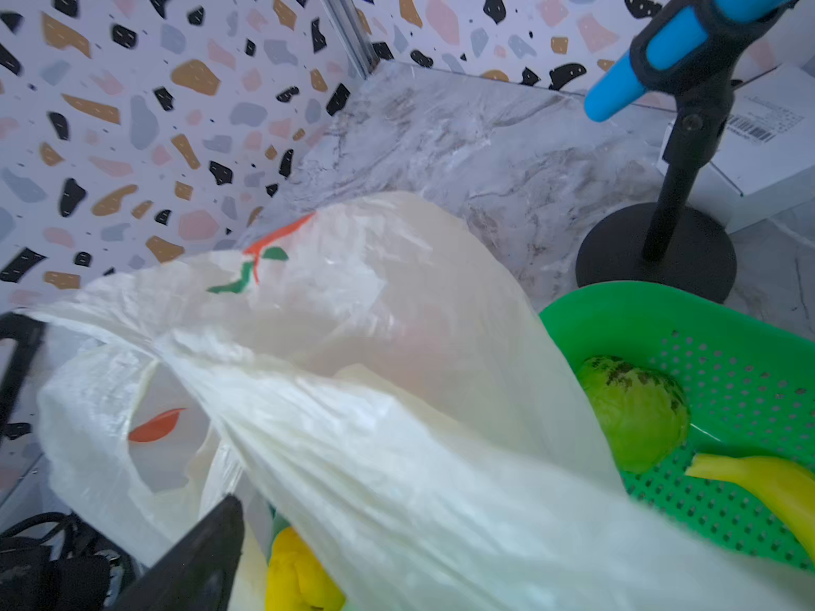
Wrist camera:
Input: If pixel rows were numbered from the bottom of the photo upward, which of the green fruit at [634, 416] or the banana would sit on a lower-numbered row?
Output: the banana
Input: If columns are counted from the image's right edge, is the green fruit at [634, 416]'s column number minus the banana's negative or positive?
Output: positive
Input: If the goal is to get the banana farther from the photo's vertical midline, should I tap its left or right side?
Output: left
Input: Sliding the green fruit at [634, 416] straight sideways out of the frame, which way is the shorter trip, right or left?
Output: right
